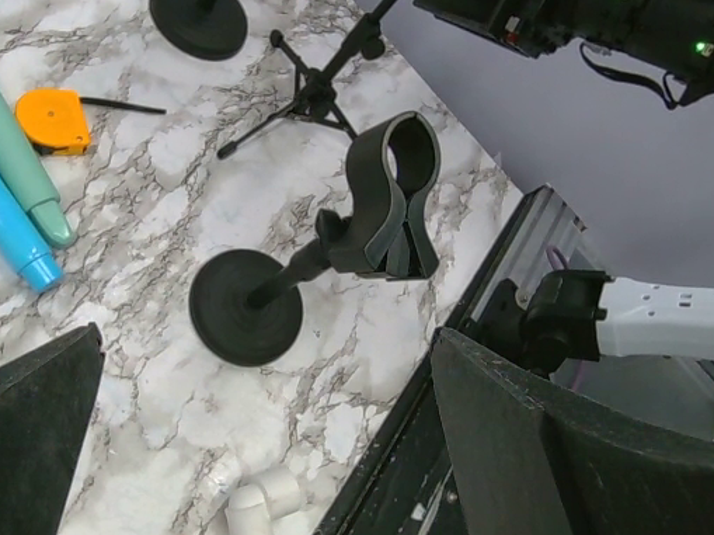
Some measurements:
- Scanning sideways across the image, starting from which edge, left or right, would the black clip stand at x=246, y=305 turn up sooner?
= left
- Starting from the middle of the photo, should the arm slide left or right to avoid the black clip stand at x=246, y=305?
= right
